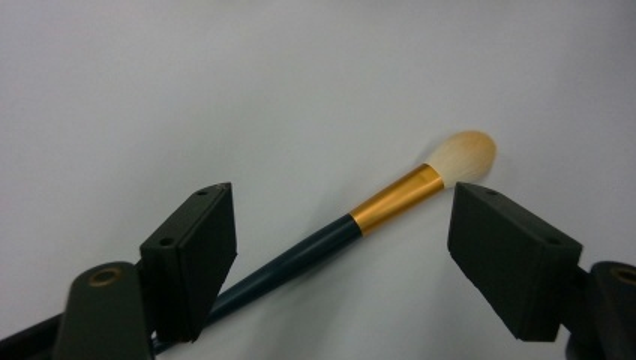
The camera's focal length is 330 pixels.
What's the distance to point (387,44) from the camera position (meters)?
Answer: around 0.201 m
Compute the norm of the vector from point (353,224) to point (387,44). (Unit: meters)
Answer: around 0.120 m
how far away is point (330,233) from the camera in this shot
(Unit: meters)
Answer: around 0.147 m
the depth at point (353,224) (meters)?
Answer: around 0.148 m
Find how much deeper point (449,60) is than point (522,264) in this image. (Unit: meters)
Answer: around 0.123 m
